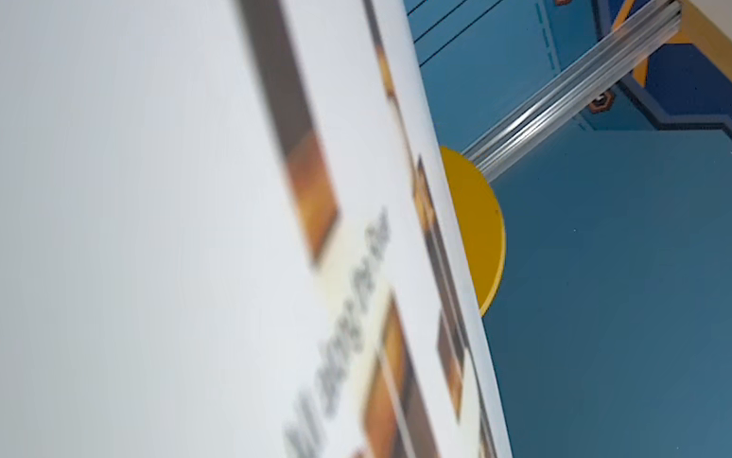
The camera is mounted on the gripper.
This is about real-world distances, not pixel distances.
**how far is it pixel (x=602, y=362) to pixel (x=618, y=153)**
29.4 cm

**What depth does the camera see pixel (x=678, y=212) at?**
83.6 cm

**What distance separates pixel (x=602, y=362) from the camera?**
79.6 cm

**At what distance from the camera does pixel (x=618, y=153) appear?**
91.3 cm

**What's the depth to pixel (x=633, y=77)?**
95.4 cm

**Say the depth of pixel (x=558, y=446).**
77.8 cm

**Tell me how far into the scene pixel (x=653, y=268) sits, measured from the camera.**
81.9 cm

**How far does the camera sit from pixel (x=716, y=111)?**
87.3 cm

